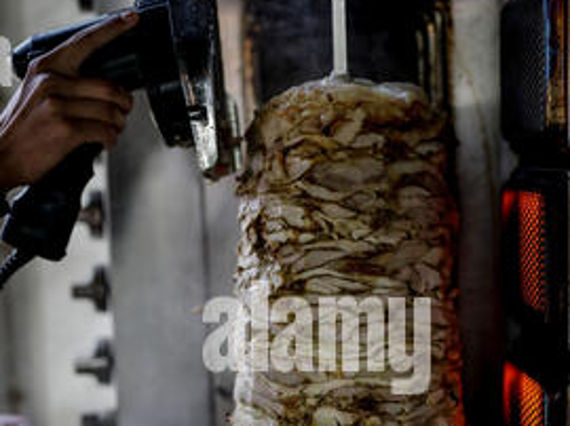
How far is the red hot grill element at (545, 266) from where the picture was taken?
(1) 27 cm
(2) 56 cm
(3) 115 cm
(3) 115 cm

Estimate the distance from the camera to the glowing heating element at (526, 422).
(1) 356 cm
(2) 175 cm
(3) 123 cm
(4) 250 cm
(3) 123 cm

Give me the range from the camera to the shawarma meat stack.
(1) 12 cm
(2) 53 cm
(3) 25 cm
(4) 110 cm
(4) 110 cm

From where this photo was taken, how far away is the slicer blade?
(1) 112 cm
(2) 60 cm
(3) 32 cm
(1) 112 cm

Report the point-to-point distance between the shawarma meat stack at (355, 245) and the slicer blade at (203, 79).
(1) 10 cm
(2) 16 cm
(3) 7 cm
(2) 16 cm

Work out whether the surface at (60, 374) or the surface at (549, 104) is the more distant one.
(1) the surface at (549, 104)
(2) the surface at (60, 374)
(2) the surface at (60, 374)

